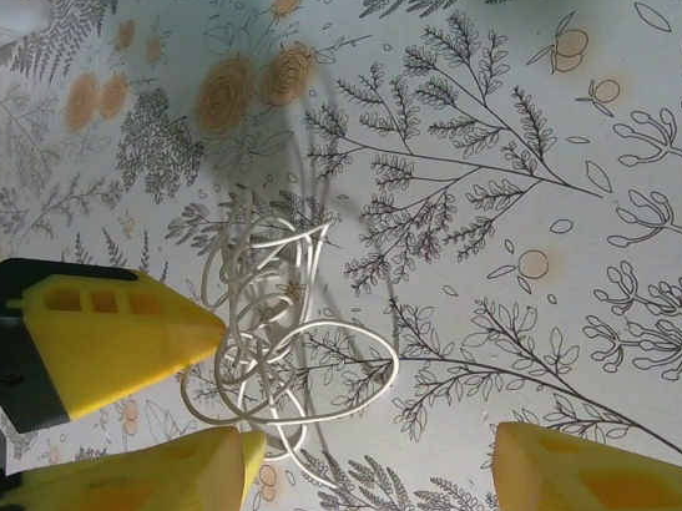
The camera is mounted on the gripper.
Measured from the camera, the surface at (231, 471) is 88 mm away.
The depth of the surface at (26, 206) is 358 mm.
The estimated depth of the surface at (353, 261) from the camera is 183 mm.
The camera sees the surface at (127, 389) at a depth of 177 mm.
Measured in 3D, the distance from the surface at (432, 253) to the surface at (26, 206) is 323 mm.
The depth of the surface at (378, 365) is 170 mm.
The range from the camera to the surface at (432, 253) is 165 mm.
